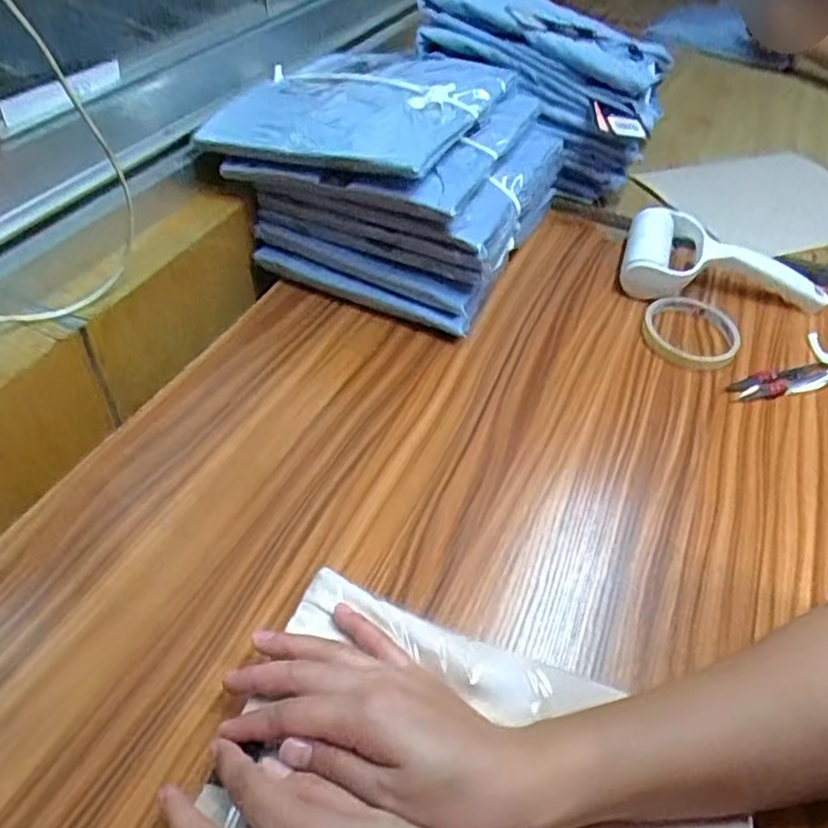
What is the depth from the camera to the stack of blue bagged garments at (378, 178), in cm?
65.4
